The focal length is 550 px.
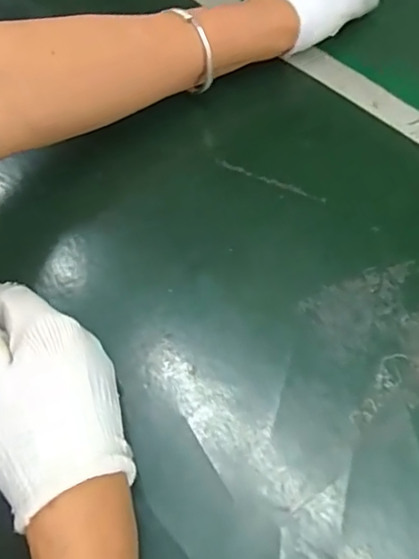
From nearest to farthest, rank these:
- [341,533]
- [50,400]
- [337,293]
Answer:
[50,400] < [341,533] < [337,293]

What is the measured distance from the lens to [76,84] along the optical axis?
32.5 cm

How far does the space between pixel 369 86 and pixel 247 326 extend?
223 millimetres

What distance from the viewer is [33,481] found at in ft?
0.81

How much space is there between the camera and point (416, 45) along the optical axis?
1.627 ft

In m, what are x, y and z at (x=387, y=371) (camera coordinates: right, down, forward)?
(0.105, 0.050, 0.353)

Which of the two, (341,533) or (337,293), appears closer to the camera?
(341,533)

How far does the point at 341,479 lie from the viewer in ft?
1.09

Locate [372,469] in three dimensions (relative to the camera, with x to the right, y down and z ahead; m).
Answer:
(0.088, 0.100, 0.336)

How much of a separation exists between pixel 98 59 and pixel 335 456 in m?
0.27

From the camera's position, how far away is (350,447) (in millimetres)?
339

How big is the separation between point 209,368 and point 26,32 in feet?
0.77

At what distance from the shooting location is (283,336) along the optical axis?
357 mm

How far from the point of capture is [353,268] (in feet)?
1.22

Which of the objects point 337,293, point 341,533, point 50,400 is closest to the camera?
point 50,400

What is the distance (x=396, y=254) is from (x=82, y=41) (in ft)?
0.81

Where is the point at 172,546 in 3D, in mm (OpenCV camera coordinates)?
(-21, 135, 320)

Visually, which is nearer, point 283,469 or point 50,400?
point 50,400

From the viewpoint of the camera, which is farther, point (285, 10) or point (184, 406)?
point (285, 10)

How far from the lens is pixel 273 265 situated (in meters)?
0.37

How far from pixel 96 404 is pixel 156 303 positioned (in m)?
0.10

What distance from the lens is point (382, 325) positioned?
1.184ft

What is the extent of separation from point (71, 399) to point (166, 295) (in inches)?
4.40
